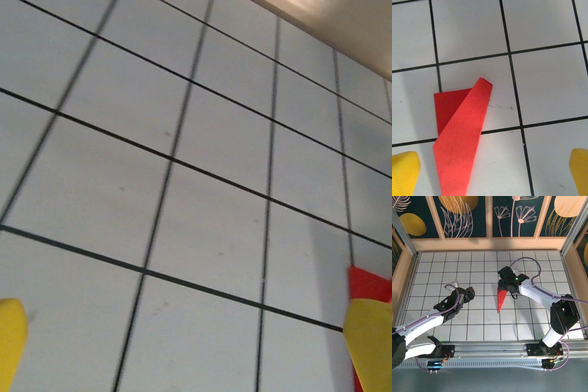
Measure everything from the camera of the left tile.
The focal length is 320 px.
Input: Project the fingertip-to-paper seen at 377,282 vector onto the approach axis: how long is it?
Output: 6.9 inches
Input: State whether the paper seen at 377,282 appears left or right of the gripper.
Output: Right
